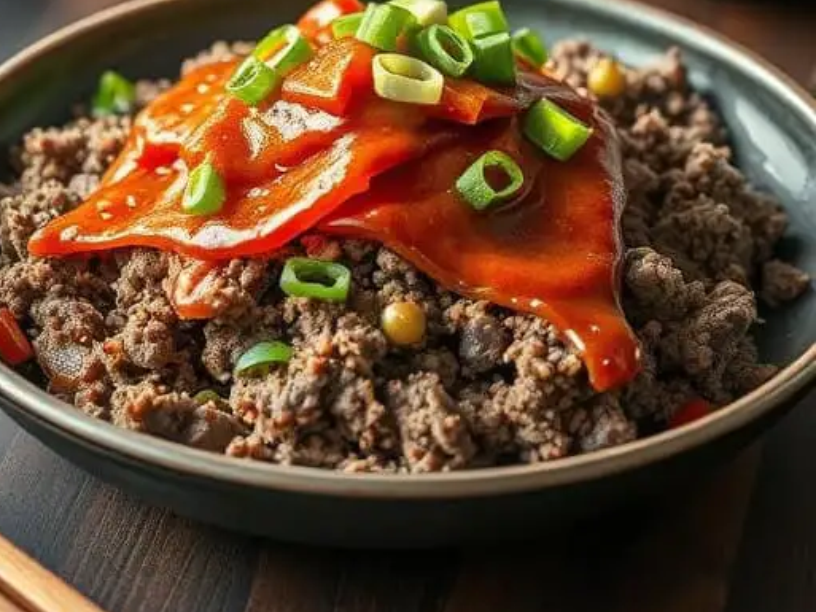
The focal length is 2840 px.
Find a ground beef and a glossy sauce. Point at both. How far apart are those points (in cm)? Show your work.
Ground beef: pixel (352, 353), depth ≈ 65.3 cm
Glossy sauce: pixel (373, 193), depth ≈ 67.2 cm
Offset across the image ≈ 3.7 cm
Depth offset = 67.2 − 65.3 = 1.9 cm
Total distance = √(offset across the image² + depth offset²) = √(3.7² + 1.9²) = 4.2 cm
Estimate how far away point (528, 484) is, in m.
0.61
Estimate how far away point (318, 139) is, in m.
0.68
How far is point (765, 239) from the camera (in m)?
0.73
